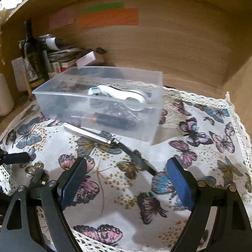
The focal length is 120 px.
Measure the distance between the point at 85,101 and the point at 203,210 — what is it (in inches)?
7.42

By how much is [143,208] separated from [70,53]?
41.8cm

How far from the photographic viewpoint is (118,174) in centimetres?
15.5

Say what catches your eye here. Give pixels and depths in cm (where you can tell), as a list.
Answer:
- clear plastic box (155,124)
- dark strap (139,159): 17.4 cm
- silver metal cylinder (88,134): 20.0 cm

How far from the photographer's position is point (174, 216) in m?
0.107

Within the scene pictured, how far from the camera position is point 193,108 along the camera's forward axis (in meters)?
0.274

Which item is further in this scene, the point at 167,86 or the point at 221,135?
the point at 167,86

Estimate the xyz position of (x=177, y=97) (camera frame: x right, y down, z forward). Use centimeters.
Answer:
(14.6, -8.1, 31.1)

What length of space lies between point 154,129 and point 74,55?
0.345 meters

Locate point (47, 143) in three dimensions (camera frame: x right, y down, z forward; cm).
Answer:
(-14.8, 3.1, 18.9)

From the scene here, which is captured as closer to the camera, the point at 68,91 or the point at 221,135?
the point at 221,135

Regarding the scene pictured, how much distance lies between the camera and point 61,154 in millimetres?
173

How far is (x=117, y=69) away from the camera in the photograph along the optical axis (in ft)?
0.913

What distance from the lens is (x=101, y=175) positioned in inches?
6.02

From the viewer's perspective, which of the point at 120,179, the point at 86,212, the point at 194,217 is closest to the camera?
the point at 194,217

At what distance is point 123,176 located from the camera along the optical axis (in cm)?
15.2

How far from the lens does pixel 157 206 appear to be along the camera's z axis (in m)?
0.120
